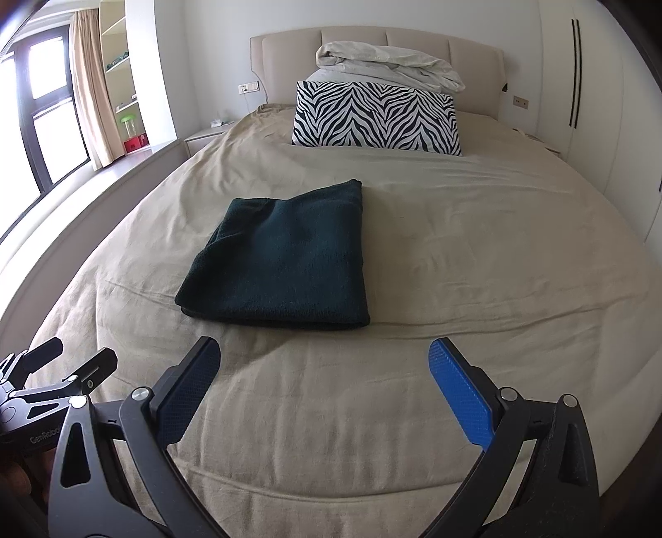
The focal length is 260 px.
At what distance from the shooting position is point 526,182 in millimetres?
623

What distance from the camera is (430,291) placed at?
1.172ft

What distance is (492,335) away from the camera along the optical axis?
0.967 feet

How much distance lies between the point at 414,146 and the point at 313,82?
424 mm

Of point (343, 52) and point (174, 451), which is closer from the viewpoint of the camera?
point (174, 451)

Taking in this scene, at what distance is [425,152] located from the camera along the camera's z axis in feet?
2.454

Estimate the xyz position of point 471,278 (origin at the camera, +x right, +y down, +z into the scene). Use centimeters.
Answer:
(23.4, 1.4, 37.0)

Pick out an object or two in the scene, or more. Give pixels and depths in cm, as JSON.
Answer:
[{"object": "zebra-print pillow", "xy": [376, 116], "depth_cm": 72.6}, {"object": "garment", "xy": [285, 269], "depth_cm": 36.8}, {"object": "crumpled white duvet", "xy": [389, 66], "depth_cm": 71.0}]

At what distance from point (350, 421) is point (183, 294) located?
28.0 centimetres

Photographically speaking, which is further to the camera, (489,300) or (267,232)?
(267,232)

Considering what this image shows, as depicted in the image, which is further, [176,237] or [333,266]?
[176,237]

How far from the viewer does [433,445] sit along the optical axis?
20.9 centimetres

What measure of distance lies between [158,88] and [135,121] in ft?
1.443

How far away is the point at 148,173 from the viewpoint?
1.314 metres

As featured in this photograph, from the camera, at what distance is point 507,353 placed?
270mm

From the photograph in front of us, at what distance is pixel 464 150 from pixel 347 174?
1.753ft

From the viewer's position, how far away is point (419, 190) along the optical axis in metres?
0.568

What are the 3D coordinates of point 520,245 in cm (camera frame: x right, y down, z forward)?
(39.7, -4.9, 41.5)
